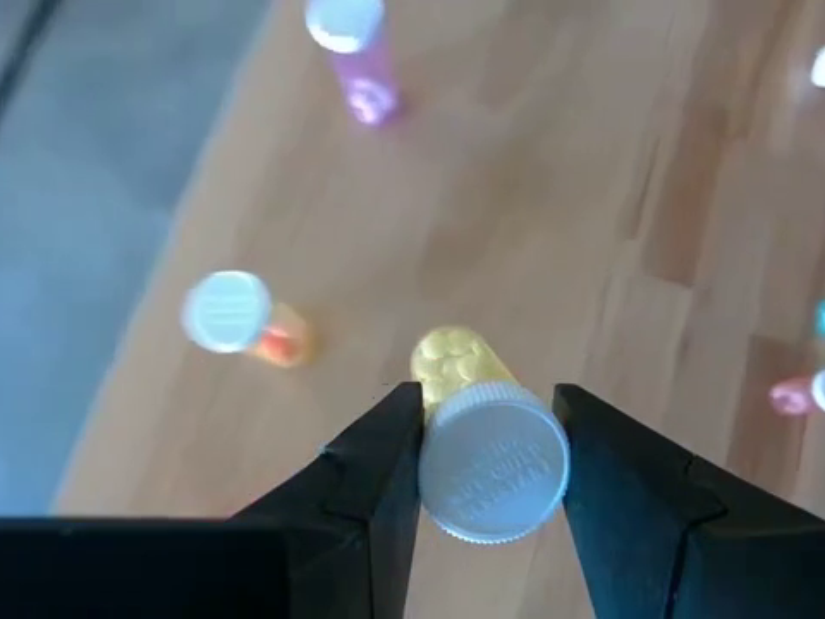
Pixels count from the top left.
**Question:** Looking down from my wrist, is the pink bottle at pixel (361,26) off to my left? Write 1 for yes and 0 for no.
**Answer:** 1

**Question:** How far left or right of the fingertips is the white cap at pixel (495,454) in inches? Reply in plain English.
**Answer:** It comes to 0.1 inches left.

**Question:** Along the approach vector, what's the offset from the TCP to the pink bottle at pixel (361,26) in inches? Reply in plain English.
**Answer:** It's 5.3 inches.

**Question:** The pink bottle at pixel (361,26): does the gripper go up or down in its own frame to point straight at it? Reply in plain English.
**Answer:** Move up.

